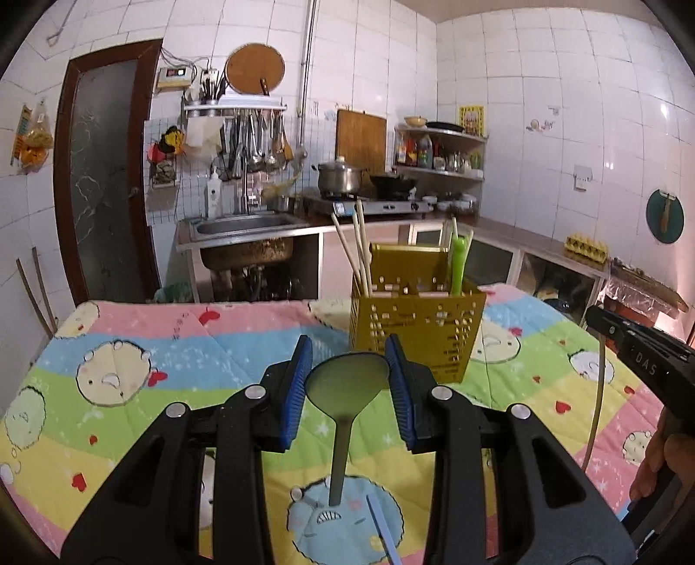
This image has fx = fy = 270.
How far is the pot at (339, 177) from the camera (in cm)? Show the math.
Actual size: about 23.3 cm
Opposite edges: (319, 175), (362, 175)
Apparent size = 362 - 319 = 43 px
Distance = focal length * actual size / apparent size = 270 * 23.3 / 43 = 146.3 cm
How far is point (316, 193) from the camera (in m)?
1.516
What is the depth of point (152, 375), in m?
0.275
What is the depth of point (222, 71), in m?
1.061
